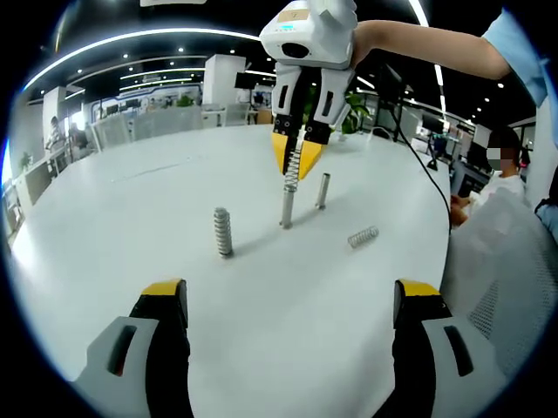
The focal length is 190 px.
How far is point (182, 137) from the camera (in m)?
0.763
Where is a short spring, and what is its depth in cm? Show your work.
Position in the image: (291, 176)
Edge pixels: (290, 190), (295, 149)
Size in pixels = √((295 - 290)² + (190 - 149)²) = 41 px
Physical size ≈ 4.9 cm
Distance = focal length · physical size / size in pixels = 190 · 4.9 / 41 = 22.7 cm
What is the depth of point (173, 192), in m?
0.301
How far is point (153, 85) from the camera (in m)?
3.678
